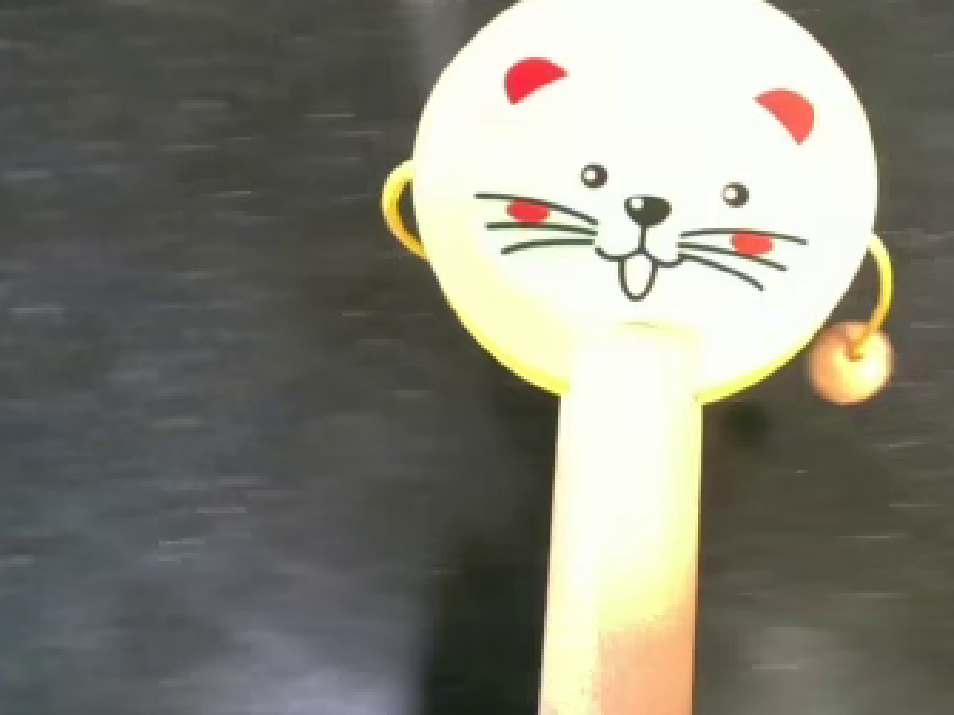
how wide would u say the small wooden bead is
1.5 cm
Checking: how far is the round cat-faced wooden rattle drum from my camera right now?
9.9 cm
